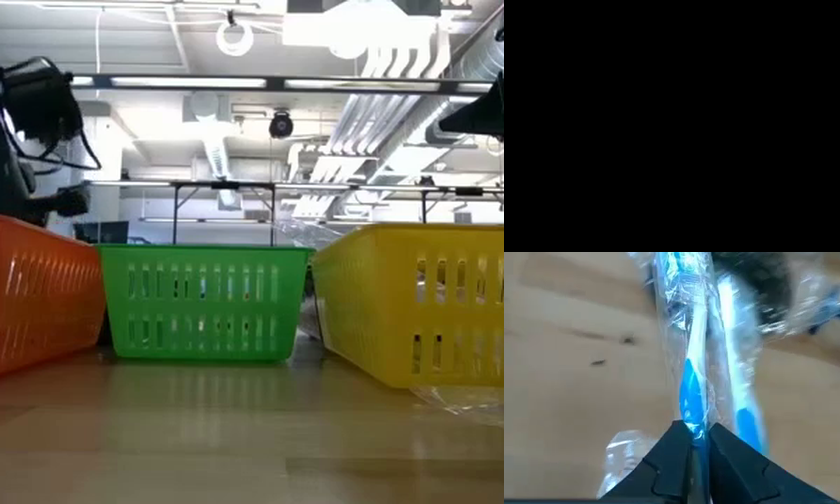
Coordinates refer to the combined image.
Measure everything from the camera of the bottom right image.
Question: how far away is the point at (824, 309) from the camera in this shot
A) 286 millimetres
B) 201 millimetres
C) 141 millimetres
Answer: B

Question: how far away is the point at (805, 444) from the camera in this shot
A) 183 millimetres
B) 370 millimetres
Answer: A

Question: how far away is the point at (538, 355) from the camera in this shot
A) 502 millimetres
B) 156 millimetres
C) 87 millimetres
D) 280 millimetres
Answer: B

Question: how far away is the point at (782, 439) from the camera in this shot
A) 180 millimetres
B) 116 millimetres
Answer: A

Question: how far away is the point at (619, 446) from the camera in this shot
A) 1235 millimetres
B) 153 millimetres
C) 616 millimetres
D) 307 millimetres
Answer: B

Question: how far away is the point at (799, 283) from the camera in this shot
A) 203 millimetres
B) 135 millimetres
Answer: A

